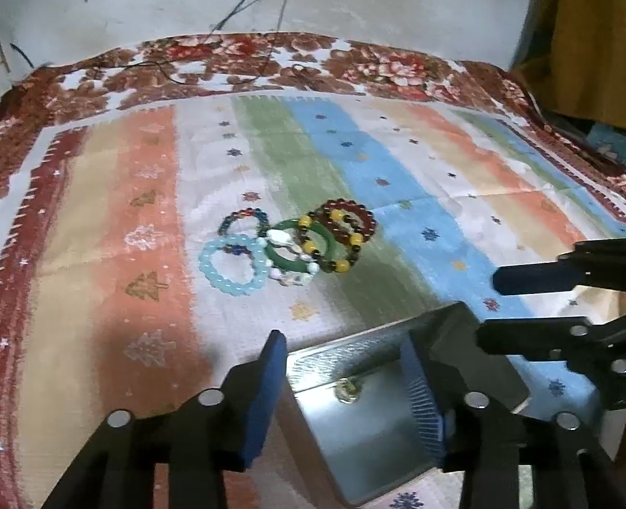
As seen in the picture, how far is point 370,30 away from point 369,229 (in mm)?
990

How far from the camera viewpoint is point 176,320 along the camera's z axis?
246mm

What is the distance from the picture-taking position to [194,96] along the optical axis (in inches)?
23.54

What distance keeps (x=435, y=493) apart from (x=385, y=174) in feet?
1.370

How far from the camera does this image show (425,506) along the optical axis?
6.26 inches

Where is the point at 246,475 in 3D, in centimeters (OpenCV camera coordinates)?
(-4.6, 14.1, 16.7)

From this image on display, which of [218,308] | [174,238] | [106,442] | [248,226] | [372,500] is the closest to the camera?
[106,442]

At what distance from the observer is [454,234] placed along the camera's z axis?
385mm

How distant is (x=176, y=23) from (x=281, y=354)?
1.091m

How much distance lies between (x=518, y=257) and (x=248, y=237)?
34.9cm

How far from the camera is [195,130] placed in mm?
490

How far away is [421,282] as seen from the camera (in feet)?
1.043

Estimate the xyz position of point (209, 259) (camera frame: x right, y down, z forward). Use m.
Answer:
(-0.102, 0.004, 0.302)

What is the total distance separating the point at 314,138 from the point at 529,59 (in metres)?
1.366

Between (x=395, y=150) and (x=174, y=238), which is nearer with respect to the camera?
(x=174, y=238)

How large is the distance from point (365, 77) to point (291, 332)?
2.823ft

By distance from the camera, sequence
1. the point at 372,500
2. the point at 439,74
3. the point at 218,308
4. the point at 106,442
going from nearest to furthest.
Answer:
the point at 106,442, the point at 372,500, the point at 218,308, the point at 439,74

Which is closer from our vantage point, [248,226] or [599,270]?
[599,270]

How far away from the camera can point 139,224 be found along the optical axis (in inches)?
12.61

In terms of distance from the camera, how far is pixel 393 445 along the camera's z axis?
0.644 ft

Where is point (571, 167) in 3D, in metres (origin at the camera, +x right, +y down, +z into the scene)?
(0.790, -0.280, 0.724)

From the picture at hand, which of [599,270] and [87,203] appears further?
[87,203]

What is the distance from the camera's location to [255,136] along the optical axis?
0.497 metres
